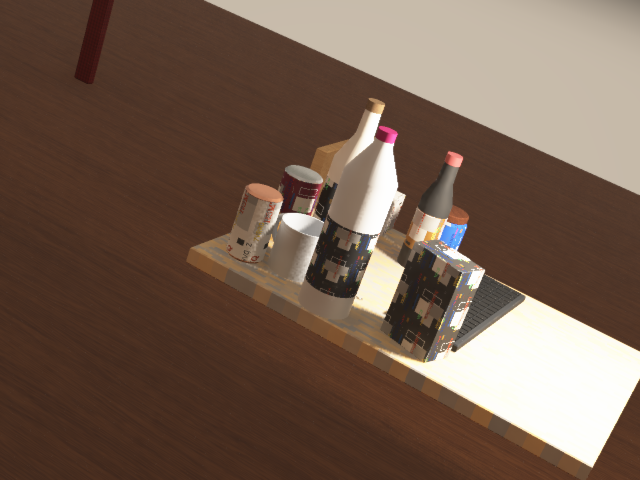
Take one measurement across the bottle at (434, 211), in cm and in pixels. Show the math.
Physical size ≈ 5.9 cm
Endpoints: (418, 205), (447, 217)
Size in pixels = √((447 - 418)² + (217 - 205)²) = 31 px
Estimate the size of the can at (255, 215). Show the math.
Physical size ≈ 13.3 cm
Endpoints: (241, 261), (266, 185)
Size in pixels = √((266 - 241)² + (261 - 185)²) = 80 px
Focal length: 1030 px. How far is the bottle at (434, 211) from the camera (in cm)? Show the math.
Depth = focal length × physical size / size in pixels = 1030 × 5.9 / 31 = 196.0 cm
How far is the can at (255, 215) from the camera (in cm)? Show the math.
Depth = focal length × physical size / size in pixels = 1030 × 13.3 / 80 = 171.2 cm
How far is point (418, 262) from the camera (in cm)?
160.4
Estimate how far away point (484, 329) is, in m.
1.79
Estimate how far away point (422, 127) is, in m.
5.85
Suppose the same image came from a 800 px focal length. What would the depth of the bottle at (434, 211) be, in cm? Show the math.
Depth = focal length × physical size / size in pixels = 800 × 5.9 / 31 = 152.3 cm
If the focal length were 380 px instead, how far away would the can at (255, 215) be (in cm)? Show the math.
Depth = focal length × physical size / size in pixels = 380 × 13.3 / 80 = 63.2 cm
